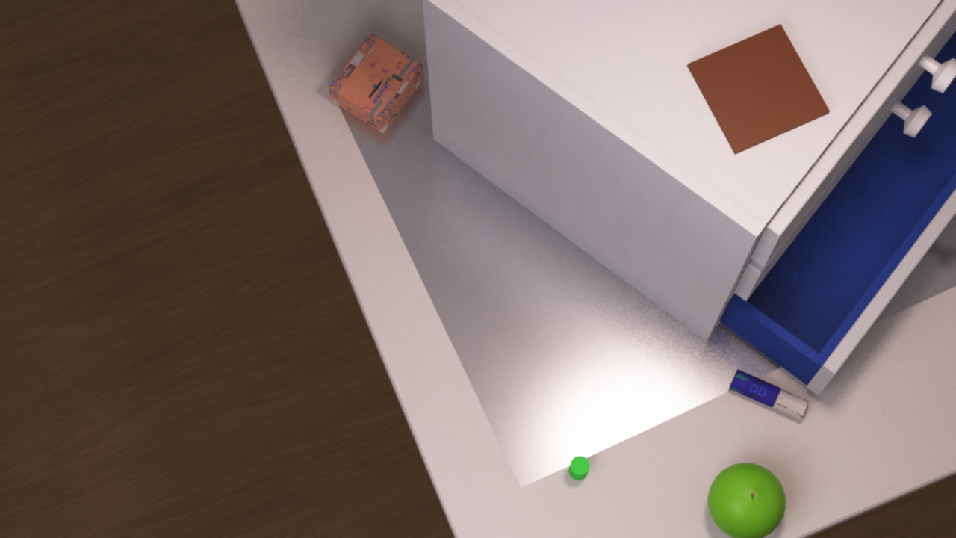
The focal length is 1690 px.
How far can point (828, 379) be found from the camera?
137.1cm

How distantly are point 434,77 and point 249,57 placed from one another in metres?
1.050

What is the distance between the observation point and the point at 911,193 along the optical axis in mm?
1473

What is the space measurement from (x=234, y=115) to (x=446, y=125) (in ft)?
3.111

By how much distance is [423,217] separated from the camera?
58.38 inches

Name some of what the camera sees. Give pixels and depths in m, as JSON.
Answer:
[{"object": "tile", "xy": [758, 89], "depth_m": 1.209}, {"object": "box", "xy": [376, 83], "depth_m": 1.486}]

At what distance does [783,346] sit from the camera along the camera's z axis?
4.546ft

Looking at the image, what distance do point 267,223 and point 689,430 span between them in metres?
1.004

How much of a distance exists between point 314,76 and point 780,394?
500 millimetres

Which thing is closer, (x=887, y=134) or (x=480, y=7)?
(x=480, y=7)

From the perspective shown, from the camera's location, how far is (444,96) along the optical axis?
54.67 inches

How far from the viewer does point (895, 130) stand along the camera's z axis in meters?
1.491

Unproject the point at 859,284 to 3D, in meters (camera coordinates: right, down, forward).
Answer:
(0.327, 0.013, 1.448)

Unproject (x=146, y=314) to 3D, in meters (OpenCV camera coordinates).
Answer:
(-0.443, 0.061, 2.255)

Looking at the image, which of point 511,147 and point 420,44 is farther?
point 420,44

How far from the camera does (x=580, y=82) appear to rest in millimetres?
1216

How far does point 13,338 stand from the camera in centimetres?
224.6

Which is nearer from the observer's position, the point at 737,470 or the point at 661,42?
the point at 661,42
